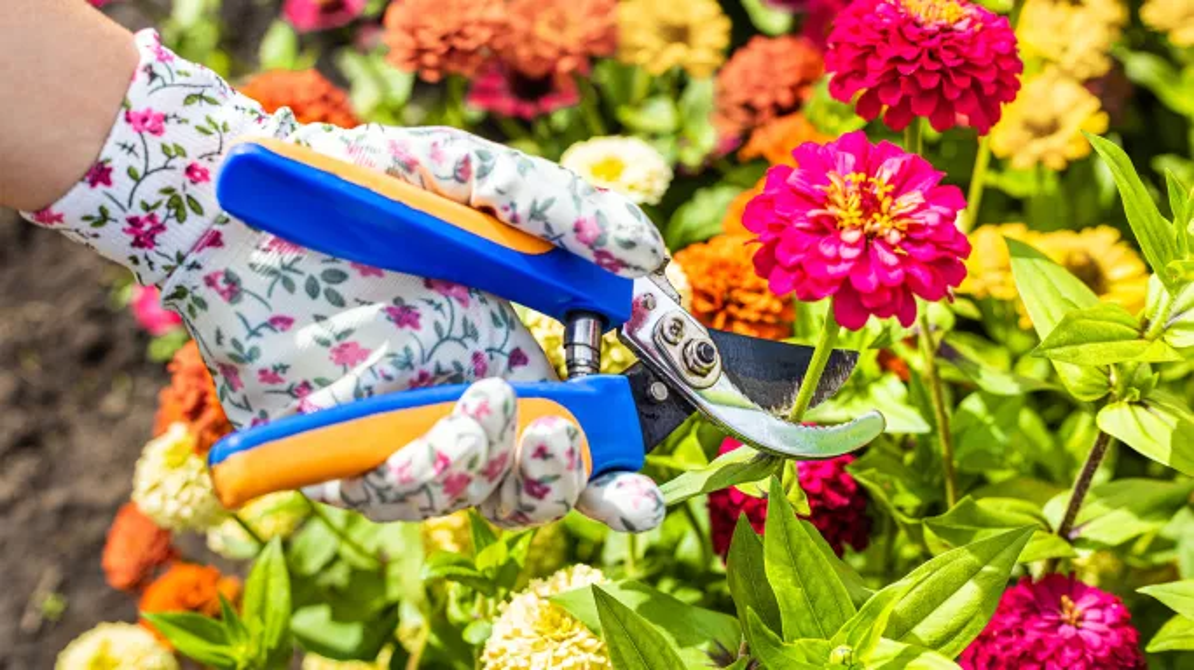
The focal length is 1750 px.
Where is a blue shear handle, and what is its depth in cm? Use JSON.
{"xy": [411, 421], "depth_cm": 49.5}
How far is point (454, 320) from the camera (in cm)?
53.8
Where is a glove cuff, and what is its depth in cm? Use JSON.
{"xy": [159, 166], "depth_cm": 53.8}
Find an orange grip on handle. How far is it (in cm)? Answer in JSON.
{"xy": [348, 451], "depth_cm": 48.5}
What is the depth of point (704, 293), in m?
0.694
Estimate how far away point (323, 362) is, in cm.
52.5
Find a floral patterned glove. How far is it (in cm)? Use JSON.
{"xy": [356, 309], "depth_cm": 52.9}
